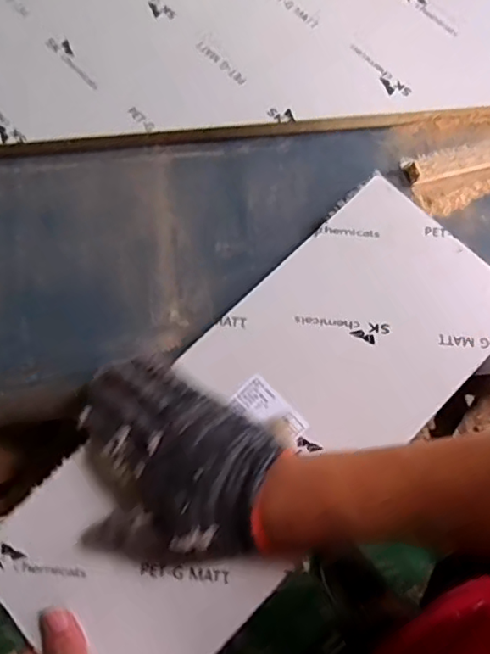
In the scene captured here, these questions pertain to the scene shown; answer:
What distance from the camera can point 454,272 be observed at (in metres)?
0.477

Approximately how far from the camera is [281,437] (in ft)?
1.459

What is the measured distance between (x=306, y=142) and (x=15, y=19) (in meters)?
0.325

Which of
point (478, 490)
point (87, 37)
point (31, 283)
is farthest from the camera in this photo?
point (87, 37)

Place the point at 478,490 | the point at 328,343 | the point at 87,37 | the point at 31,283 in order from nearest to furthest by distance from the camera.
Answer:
the point at 478,490
the point at 328,343
the point at 31,283
the point at 87,37

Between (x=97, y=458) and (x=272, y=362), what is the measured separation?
0.155 meters

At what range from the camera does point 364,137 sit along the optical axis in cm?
54.9

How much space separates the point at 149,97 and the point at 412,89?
0.256 m

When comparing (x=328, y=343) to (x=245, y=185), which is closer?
(x=328, y=343)

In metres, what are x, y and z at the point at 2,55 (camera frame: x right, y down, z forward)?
(-0.239, -0.270, 0.583)

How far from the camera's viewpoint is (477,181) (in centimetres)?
51.9

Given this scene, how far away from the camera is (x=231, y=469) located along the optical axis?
1.297ft

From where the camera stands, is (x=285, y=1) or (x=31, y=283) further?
(x=285, y=1)

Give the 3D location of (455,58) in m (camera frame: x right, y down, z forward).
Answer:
(0.212, -0.267, 0.548)

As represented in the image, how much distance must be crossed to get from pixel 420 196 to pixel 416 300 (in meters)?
0.115

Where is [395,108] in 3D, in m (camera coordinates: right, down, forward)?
(0.148, -0.213, 0.540)

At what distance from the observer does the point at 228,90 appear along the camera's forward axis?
1.822 feet

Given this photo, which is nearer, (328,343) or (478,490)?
(478,490)

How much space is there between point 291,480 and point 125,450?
5.13 inches

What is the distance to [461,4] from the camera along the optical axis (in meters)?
0.572

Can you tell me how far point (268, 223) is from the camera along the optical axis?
20.76 inches

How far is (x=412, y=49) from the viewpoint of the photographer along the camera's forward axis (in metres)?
0.555

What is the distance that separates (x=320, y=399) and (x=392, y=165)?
244mm
